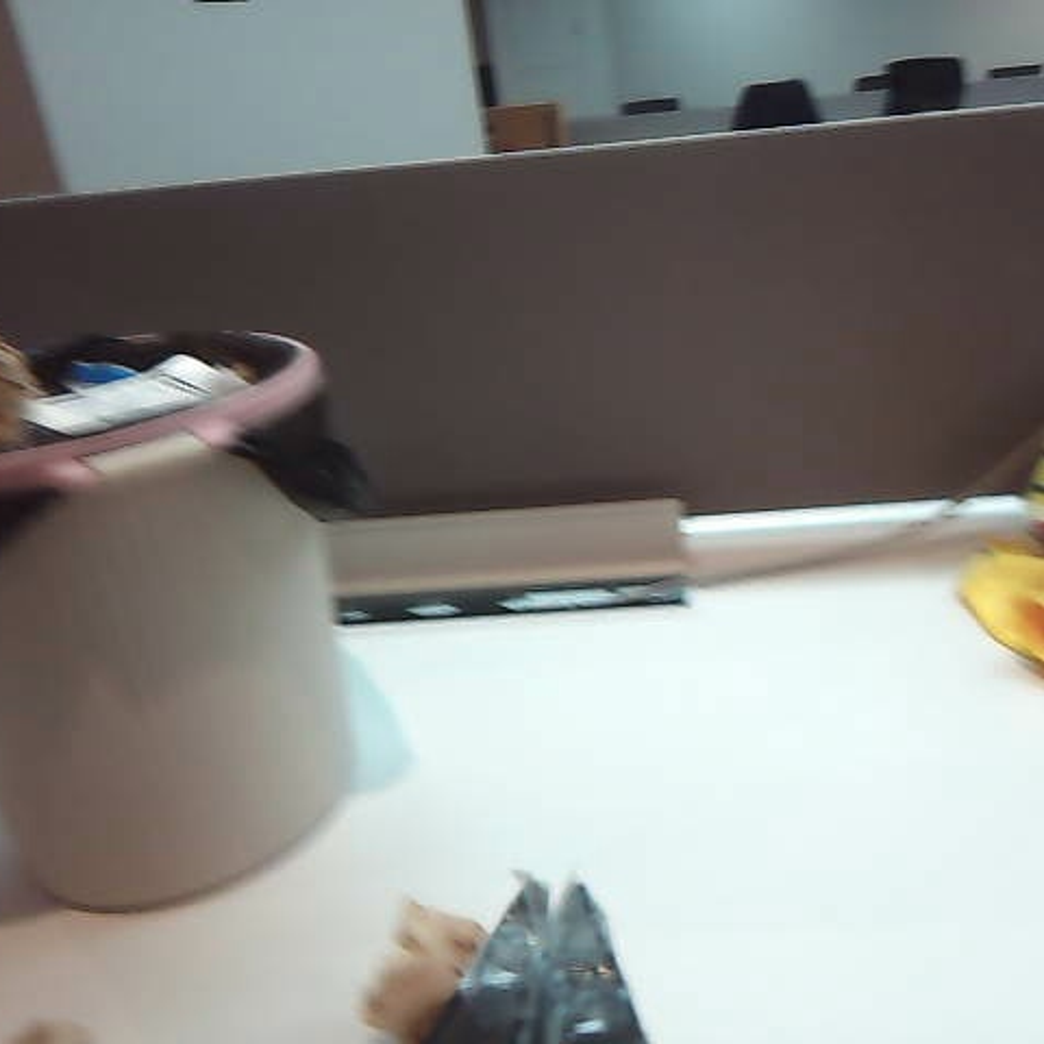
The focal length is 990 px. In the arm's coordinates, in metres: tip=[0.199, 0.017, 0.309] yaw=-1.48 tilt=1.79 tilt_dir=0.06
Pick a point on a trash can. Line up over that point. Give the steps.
Trash can: pixel (140, 655)
Where the gripper would land: below the image
Error right in the image: about -0.251 m
Error up in the image: about 0.340 m
Image right, in the arm's axes = (cos(yaw), sin(yaw)) = (cos(-1.48), sin(-1.48)) = (0.091, -0.996)
Image up, in the arm's axes = (-sin(yaw), cos(yaw)) = (0.996, 0.091)
Move = error right * image right + error up * image up = -0.251 * (0.091, -0.996) + 0.340 * (0.996, 0.091) = (0.316, 0.281) m
Target = tip + move = (0.199, 0.017) + (0.316, 0.281) = (0.515, 0.298) m
Length of the move = sqrt(0.316^2 + 0.281^2) = 0.423 m
Lined up before the move (within 0.02 m)? 0.423 >= 0.02, so no
